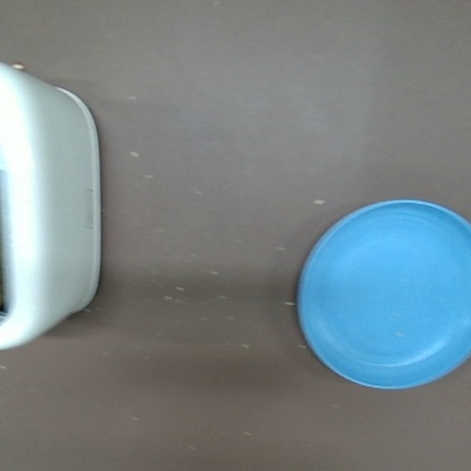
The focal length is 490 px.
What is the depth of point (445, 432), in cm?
55.7
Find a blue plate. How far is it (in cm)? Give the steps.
Pixel: (398, 283)
Endpoints: (397, 200), (397, 387)
Span in the image = 387 - 200 = 187 px
Actual span ≈ 19.8 cm
Depth = focal length · actual span / span in the image = 490 · 19.8 / 187 = 51.9 cm
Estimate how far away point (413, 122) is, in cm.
48.0
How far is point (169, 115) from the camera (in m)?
0.491
